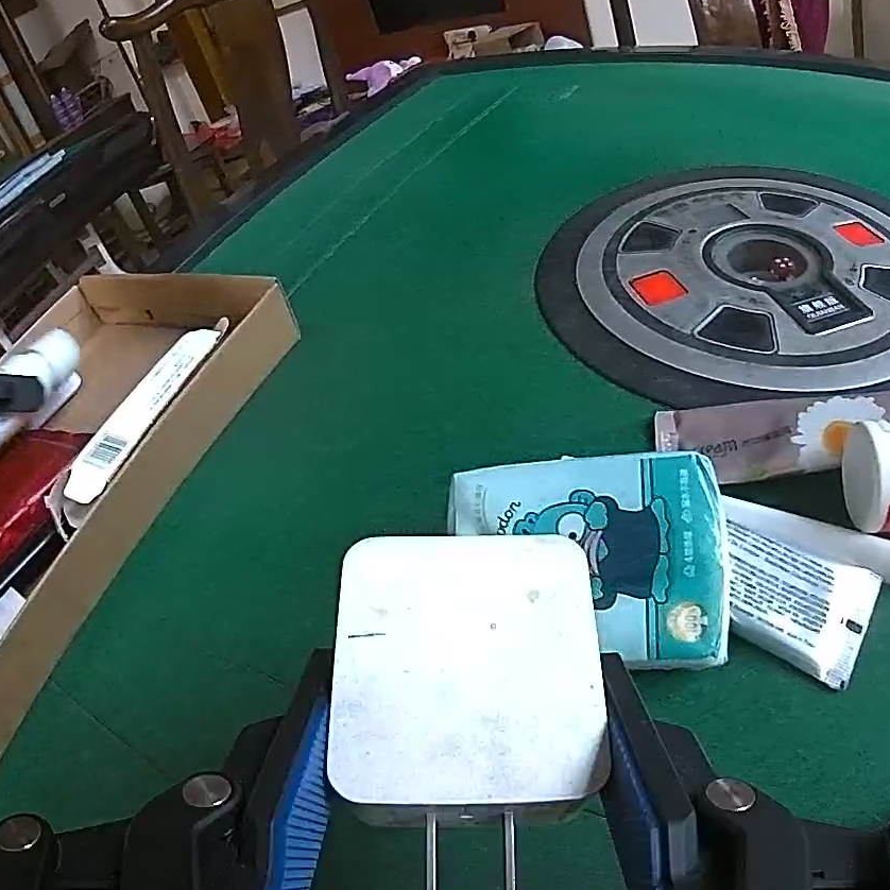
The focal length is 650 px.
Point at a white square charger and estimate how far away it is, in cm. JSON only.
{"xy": [466, 668], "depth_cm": 10.4}
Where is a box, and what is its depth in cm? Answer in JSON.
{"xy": [217, 413], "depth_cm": 29.5}
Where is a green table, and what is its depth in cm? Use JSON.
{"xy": [429, 233], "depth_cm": 37.9}
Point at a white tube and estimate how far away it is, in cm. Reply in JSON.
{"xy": [801, 604], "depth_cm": 16.8}
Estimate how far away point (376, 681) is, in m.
0.103
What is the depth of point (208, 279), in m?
0.331
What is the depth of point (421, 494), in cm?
24.5
